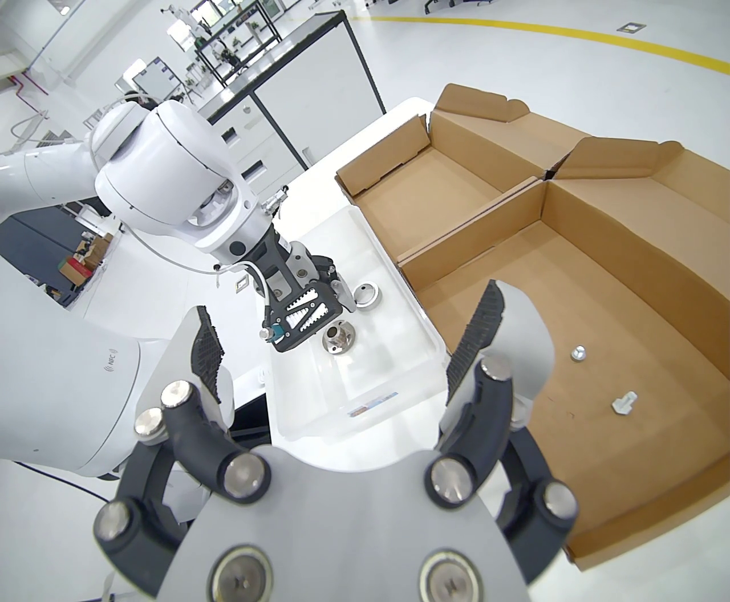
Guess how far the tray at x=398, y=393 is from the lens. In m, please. Depth: 0.301 meters.
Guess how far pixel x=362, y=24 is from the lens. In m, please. Depth: 3.962 meters.
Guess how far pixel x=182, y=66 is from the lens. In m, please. Depth: 4.243 meters.
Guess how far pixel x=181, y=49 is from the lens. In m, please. Depth: 4.098 meters.
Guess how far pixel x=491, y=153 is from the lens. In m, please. Depth: 0.417 meters.
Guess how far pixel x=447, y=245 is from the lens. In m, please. Depth: 0.361 meters.
